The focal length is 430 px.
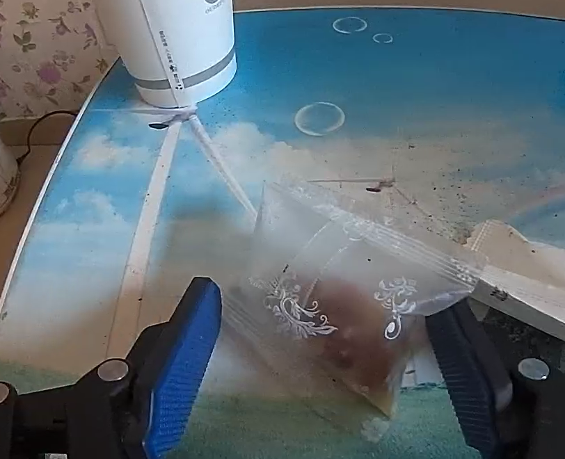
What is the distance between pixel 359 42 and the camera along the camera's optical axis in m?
0.205

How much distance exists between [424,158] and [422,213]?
27 millimetres

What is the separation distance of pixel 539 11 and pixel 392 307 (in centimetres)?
71.7

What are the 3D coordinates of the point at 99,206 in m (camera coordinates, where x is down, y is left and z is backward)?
(-0.008, 0.074, -0.161)

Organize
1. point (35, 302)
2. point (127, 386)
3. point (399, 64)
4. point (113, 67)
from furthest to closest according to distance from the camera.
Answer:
point (113, 67) > point (399, 64) > point (35, 302) > point (127, 386)

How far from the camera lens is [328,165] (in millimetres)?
160

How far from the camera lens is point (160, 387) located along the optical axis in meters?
0.076

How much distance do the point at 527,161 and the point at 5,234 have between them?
100.2 cm

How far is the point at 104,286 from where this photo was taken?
0.462 feet

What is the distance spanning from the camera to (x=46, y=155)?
94.0cm

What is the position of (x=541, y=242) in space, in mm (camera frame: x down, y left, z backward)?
(7, -90, -130)

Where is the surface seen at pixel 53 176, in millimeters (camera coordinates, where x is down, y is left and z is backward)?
(-21, 105, -174)

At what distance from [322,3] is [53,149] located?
2.419 feet

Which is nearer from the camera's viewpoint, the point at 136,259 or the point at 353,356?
the point at 353,356

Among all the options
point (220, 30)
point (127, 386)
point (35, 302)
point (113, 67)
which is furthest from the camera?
point (113, 67)

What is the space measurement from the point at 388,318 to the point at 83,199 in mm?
130

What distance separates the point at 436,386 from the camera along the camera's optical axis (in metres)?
0.111

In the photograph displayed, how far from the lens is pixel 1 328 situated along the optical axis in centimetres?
13.4

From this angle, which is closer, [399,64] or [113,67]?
[399,64]

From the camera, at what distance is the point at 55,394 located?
0.076m

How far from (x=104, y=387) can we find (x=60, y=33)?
33.73 inches

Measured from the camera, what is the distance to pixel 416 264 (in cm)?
10.0

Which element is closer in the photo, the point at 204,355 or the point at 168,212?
the point at 204,355
